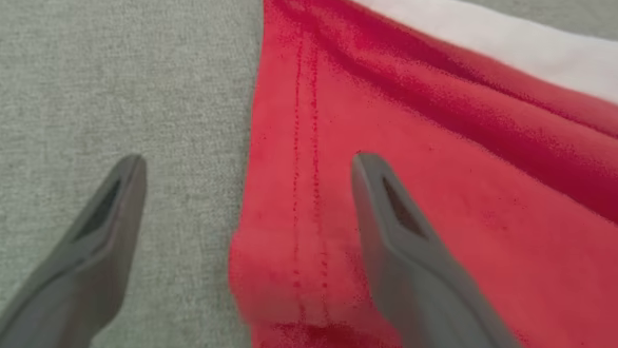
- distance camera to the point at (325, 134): 6.1 inches
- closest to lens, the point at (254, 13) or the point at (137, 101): the point at (137, 101)
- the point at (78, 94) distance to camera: 6.1 inches
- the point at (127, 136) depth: 5.8 inches
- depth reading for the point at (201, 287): 4.9 inches
